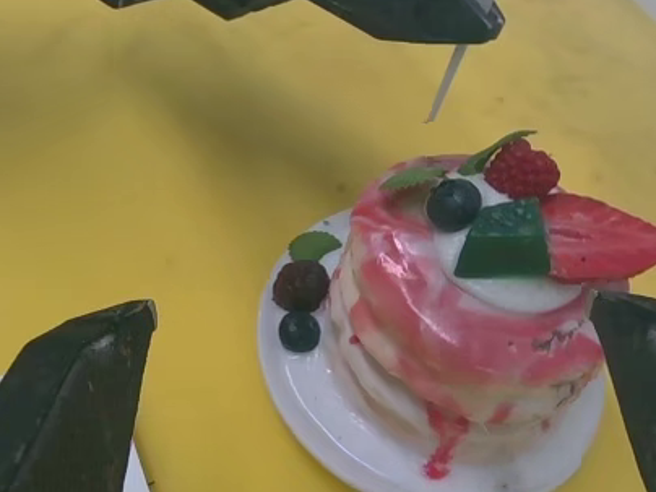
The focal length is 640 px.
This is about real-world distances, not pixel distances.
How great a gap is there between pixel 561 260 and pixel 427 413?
57mm

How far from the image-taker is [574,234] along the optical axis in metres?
0.163

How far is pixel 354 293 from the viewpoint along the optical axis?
0.185 metres

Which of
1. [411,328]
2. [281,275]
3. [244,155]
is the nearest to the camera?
[411,328]

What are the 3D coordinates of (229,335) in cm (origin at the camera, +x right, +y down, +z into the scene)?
(-3.5, 3.2, 22.4)

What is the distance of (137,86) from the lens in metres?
0.293

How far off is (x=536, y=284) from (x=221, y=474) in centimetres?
11.1

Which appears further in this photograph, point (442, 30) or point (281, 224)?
point (281, 224)

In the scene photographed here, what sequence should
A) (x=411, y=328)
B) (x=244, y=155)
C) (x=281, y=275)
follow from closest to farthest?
1. (x=411, y=328)
2. (x=281, y=275)
3. (x=244, y=155)

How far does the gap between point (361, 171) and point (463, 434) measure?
0.438ft

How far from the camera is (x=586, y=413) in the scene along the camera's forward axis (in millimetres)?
207

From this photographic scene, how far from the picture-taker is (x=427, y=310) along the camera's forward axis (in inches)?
6.45

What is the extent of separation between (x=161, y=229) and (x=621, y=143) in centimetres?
23.0

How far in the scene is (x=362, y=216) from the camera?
7.28 inches

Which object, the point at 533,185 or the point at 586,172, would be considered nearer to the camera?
the point at 533,185

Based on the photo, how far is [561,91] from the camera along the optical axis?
0.338 metres

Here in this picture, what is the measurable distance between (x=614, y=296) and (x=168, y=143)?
216mm

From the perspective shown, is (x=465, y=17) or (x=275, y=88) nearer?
(x=465, y=17)

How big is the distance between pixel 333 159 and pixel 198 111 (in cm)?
6.6

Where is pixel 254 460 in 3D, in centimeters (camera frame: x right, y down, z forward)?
(-2.3, 6.8, 19.9)

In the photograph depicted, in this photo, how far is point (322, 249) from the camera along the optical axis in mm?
234

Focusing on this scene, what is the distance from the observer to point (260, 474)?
7.75 inches

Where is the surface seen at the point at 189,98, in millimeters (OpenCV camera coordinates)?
(-64, -68, 293)
